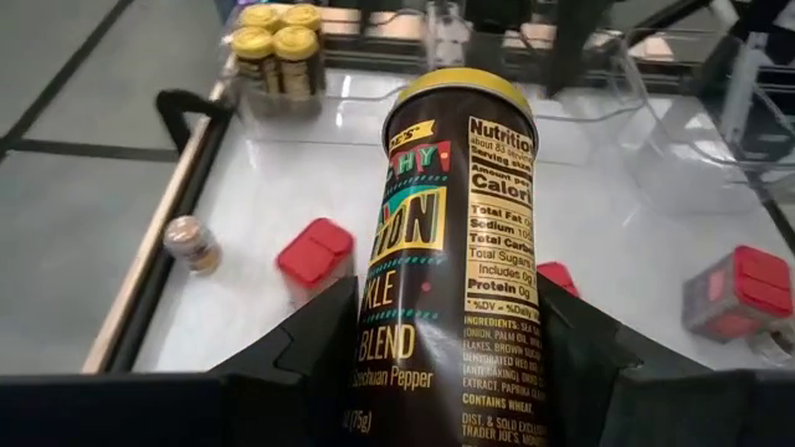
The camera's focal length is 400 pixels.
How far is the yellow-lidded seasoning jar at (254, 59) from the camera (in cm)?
46.1
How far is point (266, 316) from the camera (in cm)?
40.5
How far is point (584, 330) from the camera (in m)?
0.072
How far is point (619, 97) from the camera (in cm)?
56.1
